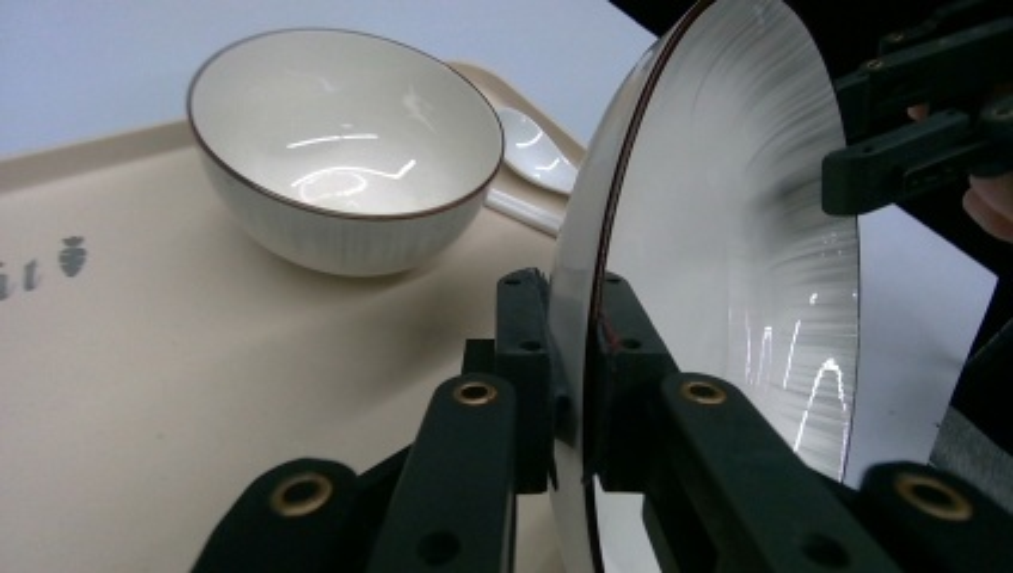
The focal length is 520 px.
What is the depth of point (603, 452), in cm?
7.9
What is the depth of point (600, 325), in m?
0.086
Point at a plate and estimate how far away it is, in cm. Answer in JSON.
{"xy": [698, 220], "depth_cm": 18.3}
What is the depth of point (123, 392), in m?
0.175
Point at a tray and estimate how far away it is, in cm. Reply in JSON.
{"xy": [209, 364], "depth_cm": 18.9}
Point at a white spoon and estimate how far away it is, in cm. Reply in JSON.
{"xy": [536, 161], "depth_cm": 29.7}
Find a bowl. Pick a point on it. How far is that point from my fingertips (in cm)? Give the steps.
Where the fingertips would meet: pixel (551, 321), depth: about 11.4 cm
Bowl: pixel (350, 132), depth: about 24.9 cm
Ahead = object depth - fingertip depth = 24.9 - 11.4 = 13.5 cm
Right of the fingertips: about -8.5 cm
Down from the fingertips: about -8.2 cm
Distance = sqrt(ahead^2 + right^2 + down^2) = sqrt(13.5^2 + (-8.5)^2 + (-8.2)^2) = 17.9 cm
